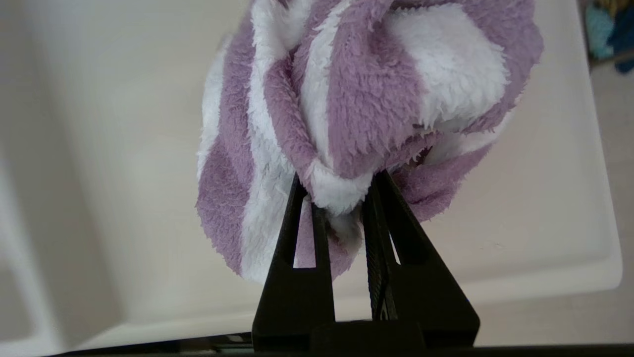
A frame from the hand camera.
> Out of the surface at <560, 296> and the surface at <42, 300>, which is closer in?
The surface at <560, 296>
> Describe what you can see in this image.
A black gripper is pinching a fluffy purple and white striped cloth above a pale, shallow tray or bin.
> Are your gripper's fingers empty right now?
No, they're holding something.
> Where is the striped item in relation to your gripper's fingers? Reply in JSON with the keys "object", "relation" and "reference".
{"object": "striped cloth", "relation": "between", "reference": "gripper fingers"}
